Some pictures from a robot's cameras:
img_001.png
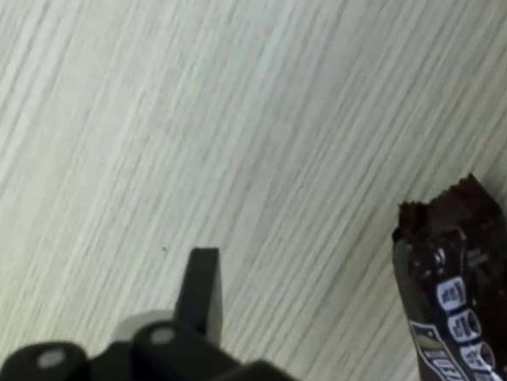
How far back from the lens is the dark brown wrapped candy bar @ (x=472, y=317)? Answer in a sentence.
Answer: The distance between the camera and the dark brown wrapped candy bar @ (x=472, y=317) comes out to 0.164 m.
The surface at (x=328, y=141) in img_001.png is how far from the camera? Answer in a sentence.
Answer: The surface at (x=328, y=141) in img_001.png is at a depth of 0.193 m.
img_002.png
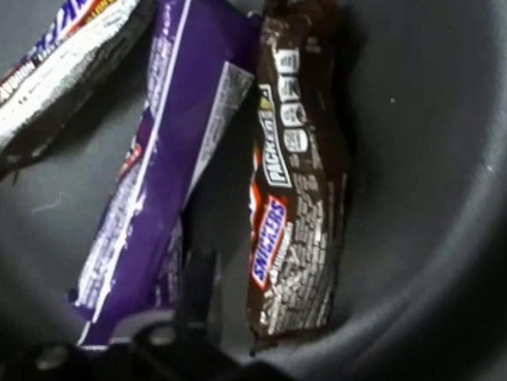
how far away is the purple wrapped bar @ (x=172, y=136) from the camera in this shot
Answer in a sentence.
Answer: The picture puts the purple wrapped bar @ (x=172, y=136) at a depth of 0.217 m.
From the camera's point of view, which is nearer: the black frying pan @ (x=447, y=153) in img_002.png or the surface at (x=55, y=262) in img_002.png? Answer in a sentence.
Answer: Of the black frying pan @ (x=447, y=153) in img_002.png and the surface at (x=55, y=262) in img_002.png, the shallower in depth is the black frying pan @ (x=447, y=153) in img_002.png.
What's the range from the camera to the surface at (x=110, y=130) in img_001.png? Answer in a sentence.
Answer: Measured from the camera, the surface at (x=110, y=130) in img_001.png is 0.219 m away.
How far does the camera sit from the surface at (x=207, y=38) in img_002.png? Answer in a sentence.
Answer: The depth of the surface at (x=207, y=38) in img_002.png is 0.211 m.
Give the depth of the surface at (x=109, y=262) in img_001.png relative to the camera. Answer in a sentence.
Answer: The estimated depth of the surface at (x=109, y=262) in img_001.png from the camera is 0.223 m.
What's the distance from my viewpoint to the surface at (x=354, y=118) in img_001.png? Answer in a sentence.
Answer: The z-distance from the camera to the surface at (x=354, y=118) in img_001.png is 0.190 m.
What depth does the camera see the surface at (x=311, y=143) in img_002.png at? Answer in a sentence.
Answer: The surface at (x=311, y=143) in img_002.png lies at roughly 0.210 m from the camera.
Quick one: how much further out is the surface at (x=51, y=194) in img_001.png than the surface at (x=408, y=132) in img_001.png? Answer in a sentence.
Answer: The difference in camera distance, the surface at (x=51, y=194) in img_001.png minus the surface at (x=408, y=132) in img_001.png, is 0.044 m.
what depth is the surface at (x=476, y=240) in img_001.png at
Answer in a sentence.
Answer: From the lens, the surface at (x=476, y=240) in img_001.png is about 0.166 m away.
